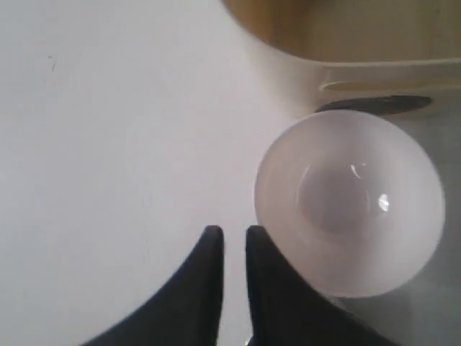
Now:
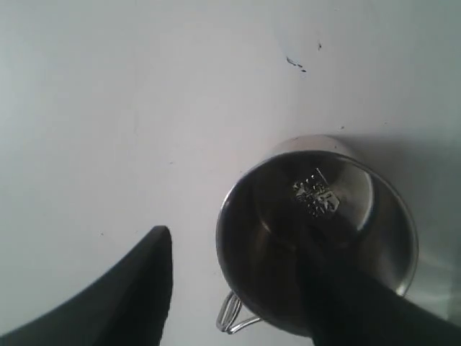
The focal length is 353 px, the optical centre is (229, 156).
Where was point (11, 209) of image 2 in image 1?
out of view
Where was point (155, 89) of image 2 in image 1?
[153, 267]
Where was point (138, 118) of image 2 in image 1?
[136, 291]
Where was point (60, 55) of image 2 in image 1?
[75, 231]
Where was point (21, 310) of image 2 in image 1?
out of view
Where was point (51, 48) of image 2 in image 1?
[68, 225]
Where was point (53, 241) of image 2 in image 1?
out of view
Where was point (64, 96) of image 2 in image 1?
[72, 266]
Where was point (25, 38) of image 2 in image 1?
[46, 214]
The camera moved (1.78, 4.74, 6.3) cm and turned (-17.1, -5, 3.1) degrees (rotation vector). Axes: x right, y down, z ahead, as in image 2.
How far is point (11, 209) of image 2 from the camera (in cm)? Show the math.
Match in image 1: out of view, so can't triangulate
Depth by eye ≈ 27.7 cm
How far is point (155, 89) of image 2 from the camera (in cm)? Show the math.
Match in image 1: (153, 267)
Lens distortion: small
Without the rotation = (153, 267) rotated by (17.1, 5, -3.1) degrees = (191, 160)
Shift in y = 160 − 89 = 71 px
Pixels from centre = 160 − 156 = 4 px
Depth = (focal length × move down − pixels from centre × move ahead) ÷ shift = (353 × 4.74 − 4 × 6.3) ÷ 71 = (1673.22 − 25.2) ÷ 71 = 1648.02 ÷ 71 = 23.2 cm
